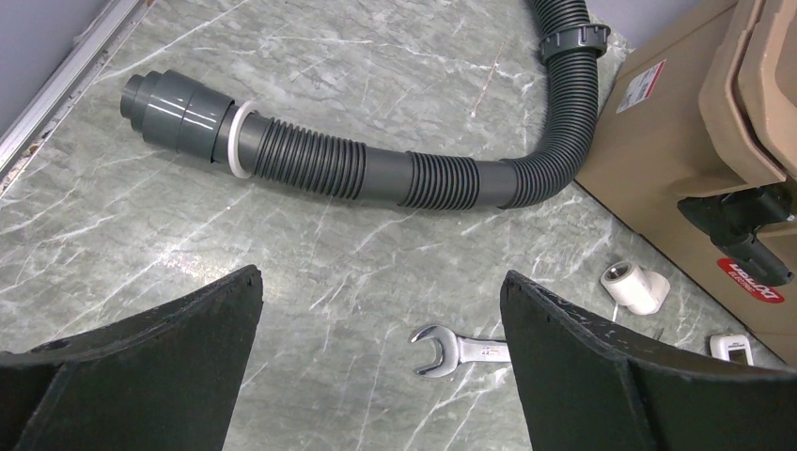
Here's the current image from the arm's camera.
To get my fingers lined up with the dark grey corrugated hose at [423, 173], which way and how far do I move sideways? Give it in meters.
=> 0.025 m to the right
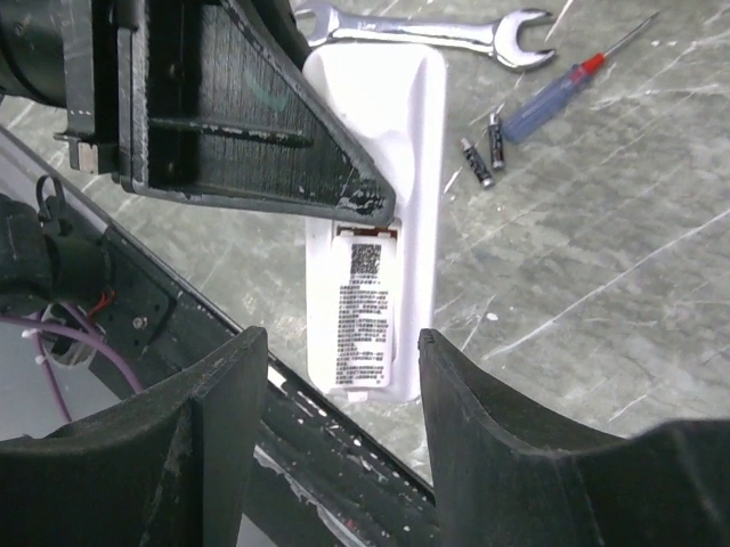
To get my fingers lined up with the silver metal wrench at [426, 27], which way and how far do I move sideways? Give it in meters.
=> 0.059 m to the right
